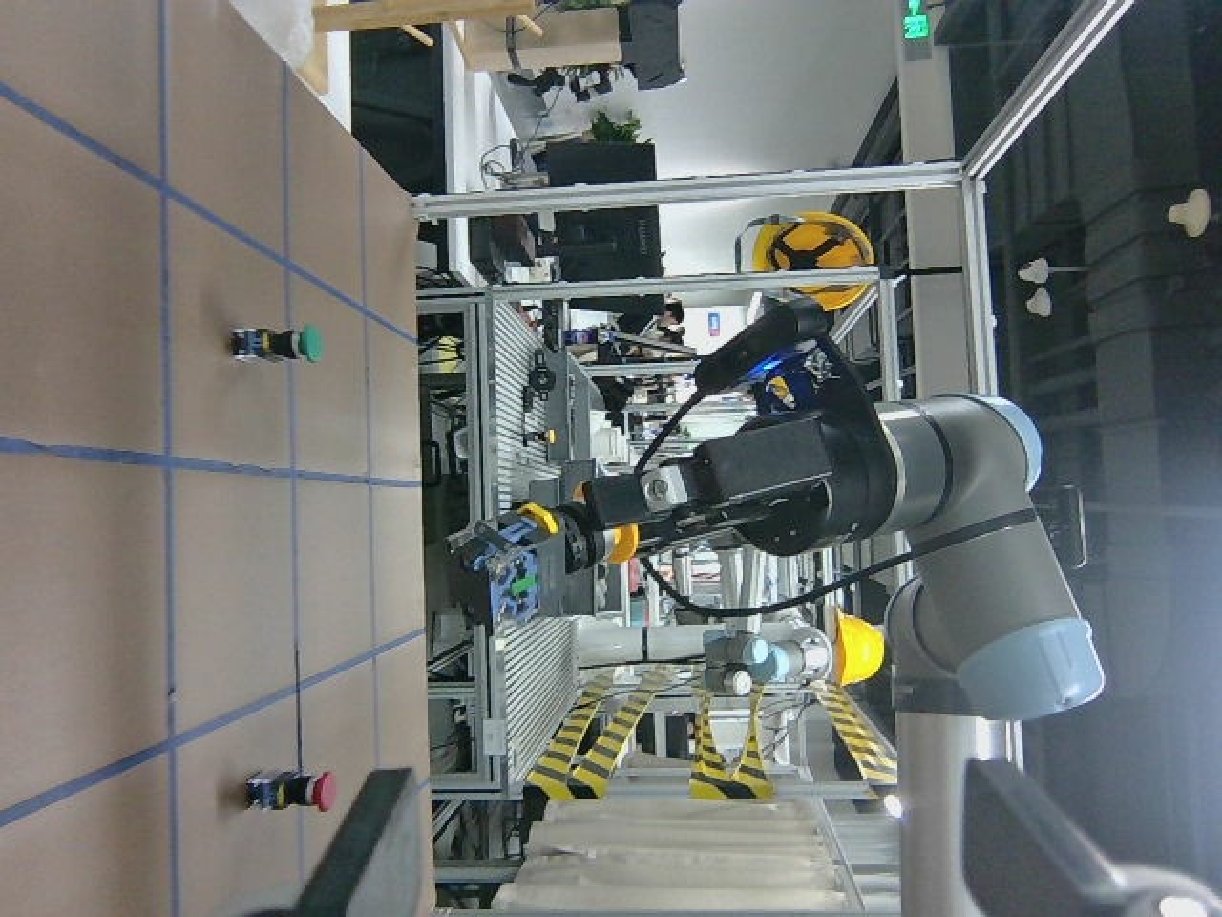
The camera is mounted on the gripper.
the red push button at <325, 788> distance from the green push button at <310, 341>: 45cm
